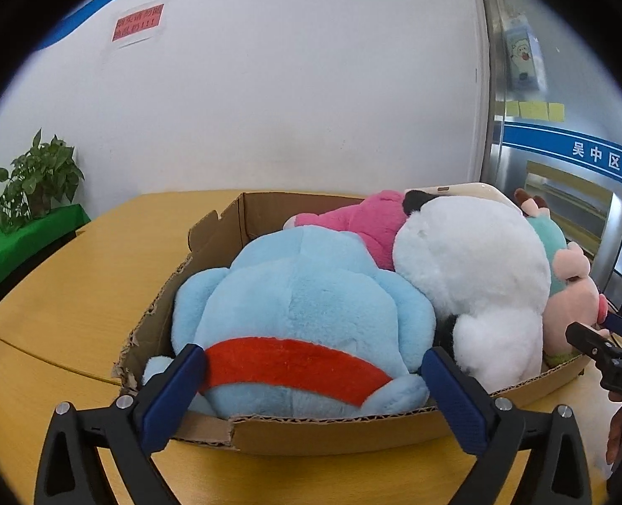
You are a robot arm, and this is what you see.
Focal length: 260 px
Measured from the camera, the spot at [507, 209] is 156 mm away.
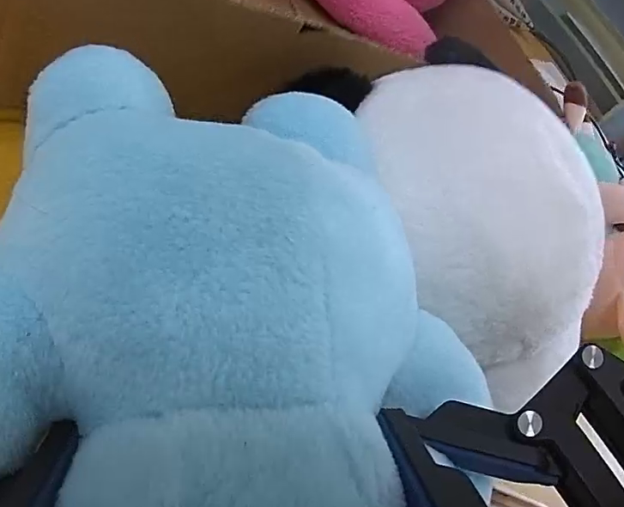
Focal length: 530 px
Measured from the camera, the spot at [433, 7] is 436 mm away.
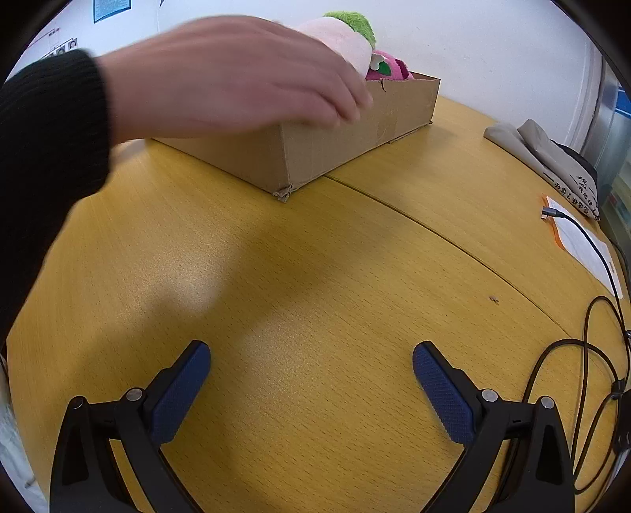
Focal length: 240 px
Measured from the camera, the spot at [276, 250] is 146 mm away.
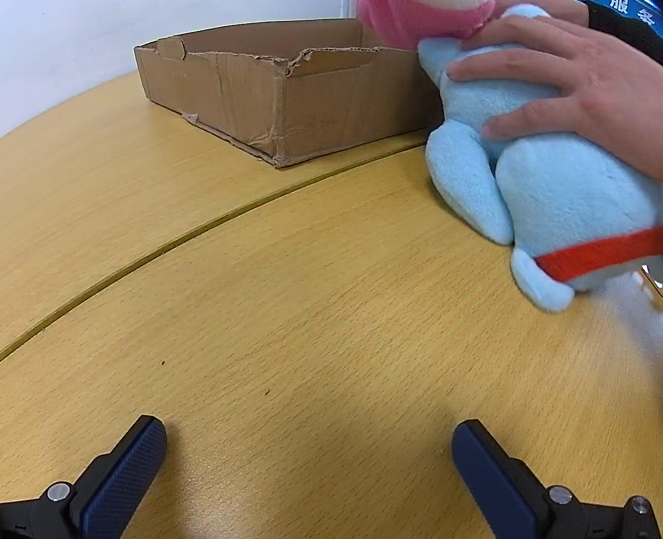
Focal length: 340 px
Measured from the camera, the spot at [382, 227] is 187 mm away.
